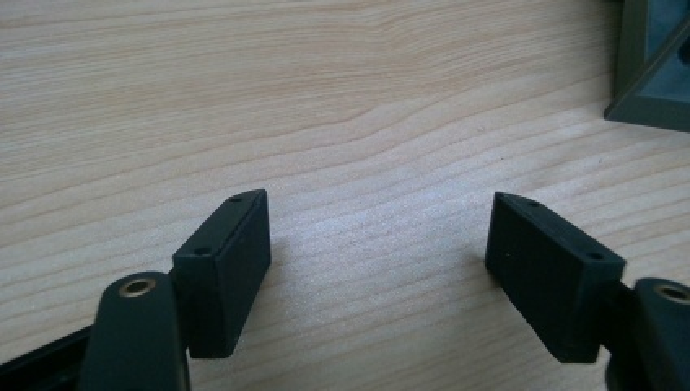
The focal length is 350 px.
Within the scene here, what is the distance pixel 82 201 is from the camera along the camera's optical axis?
0.119 m

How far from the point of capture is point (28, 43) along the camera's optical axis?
156 millimetres

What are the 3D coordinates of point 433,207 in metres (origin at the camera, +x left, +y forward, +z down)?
(-0.030, 0.119, 0.004)

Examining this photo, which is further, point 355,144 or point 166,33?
point 166,33

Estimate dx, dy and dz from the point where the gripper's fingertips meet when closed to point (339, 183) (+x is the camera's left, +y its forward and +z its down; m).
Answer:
(0.012, 0.010, -0.012)

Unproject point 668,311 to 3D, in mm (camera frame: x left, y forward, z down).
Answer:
(-51, 55, 18)

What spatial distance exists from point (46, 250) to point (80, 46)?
98mm

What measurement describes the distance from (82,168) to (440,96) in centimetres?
13.7

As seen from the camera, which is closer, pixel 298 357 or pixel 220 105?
pixel 298 357

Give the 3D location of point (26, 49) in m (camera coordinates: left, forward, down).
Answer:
(0.140, 0.154, -0.064)

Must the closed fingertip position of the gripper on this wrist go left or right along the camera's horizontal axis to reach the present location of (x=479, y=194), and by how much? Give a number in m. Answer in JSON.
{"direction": "right", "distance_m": 0.037}

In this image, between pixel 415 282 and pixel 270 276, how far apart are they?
0.044 metres

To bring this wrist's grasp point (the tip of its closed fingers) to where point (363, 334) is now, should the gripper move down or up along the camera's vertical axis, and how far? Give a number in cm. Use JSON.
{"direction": "down", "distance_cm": 3.2}

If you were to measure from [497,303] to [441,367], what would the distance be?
0.025 meters

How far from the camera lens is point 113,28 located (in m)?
0.162

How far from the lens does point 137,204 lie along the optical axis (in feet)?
0.390

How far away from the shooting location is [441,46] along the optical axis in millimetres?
158

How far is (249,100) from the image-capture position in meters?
0.141

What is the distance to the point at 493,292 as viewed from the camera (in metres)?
0.105

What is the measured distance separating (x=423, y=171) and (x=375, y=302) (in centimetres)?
4.9

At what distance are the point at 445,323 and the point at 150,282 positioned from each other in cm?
7.7

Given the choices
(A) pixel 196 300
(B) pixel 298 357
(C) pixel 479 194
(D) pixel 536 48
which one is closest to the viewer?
(A) pixel 196 300

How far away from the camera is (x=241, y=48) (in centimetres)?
15.6

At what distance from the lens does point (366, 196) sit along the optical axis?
4.76 inches

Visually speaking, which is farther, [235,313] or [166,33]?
[166,33]

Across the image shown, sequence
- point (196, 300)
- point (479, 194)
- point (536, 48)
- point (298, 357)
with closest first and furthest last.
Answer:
point (196, 300) < point (298, 357) < point (479, 194) < point (536, 48)

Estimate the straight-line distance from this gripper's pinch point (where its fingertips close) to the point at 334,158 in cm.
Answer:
2.9
